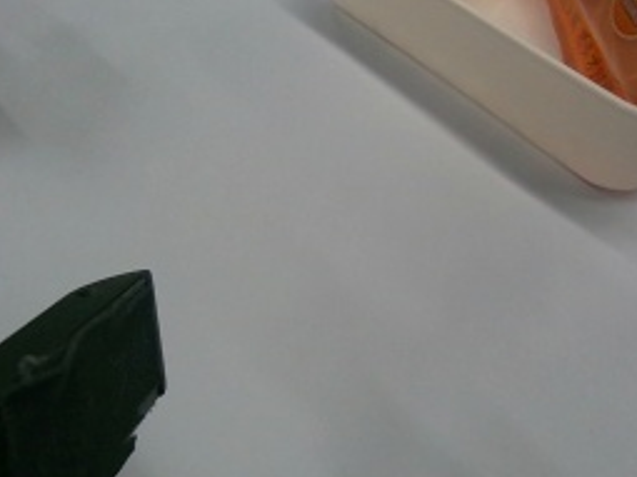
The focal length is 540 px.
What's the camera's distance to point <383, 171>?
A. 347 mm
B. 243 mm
B. 243 mm

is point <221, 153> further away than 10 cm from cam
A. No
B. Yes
B. Yes

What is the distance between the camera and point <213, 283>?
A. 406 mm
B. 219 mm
B. 219 mm

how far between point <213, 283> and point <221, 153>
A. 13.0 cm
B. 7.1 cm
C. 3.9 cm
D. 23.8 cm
B. 7.1 cm

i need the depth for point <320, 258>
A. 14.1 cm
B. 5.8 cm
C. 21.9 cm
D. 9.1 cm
C. 21.9 cm

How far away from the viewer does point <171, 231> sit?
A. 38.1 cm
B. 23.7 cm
B. 23.7 cm

